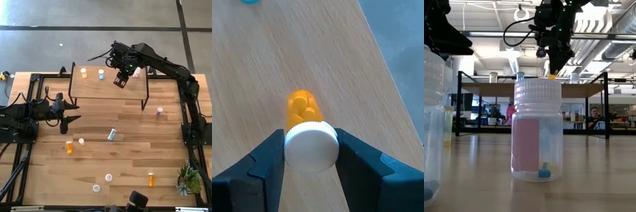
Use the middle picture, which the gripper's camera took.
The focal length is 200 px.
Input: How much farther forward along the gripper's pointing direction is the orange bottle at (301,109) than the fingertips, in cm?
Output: 2.7
